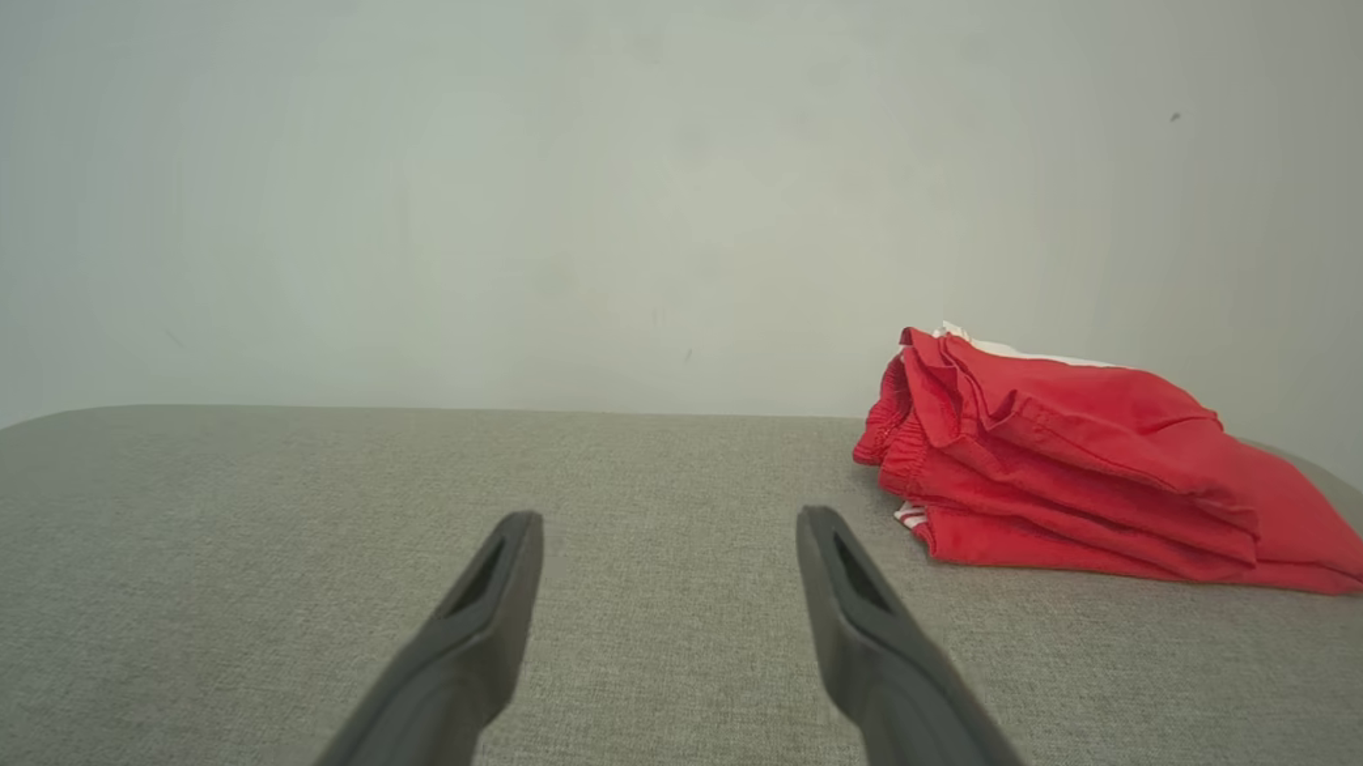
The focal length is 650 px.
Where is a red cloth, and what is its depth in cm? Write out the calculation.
Pixel: (1066, 464)
Edges: (864, 432), (1343, 520)
Size in pixels = √((1343 − 864)² + (520 − 432)²) = 487 px
Actual size ≈ 21.4 cm
Depth = focal length × actual size ÷ size in pixels = 650 × 21.4 ÷ 487 = 28.6 cm
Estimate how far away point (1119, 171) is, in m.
0.473
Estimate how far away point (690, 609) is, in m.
0.255
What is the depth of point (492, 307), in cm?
58.2
